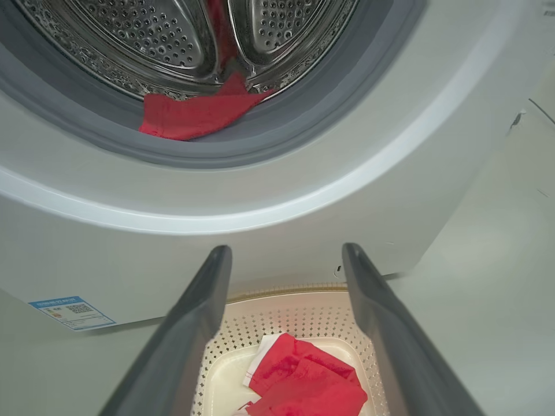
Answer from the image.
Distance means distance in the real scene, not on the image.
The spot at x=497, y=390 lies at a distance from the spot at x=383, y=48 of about 55 cm.
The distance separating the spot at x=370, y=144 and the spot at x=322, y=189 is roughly 6 cm.
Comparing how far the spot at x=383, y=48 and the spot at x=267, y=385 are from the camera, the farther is the spot at x=267, y=385.
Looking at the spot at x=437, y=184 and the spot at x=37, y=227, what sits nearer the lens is the spot at x=37, y=227.
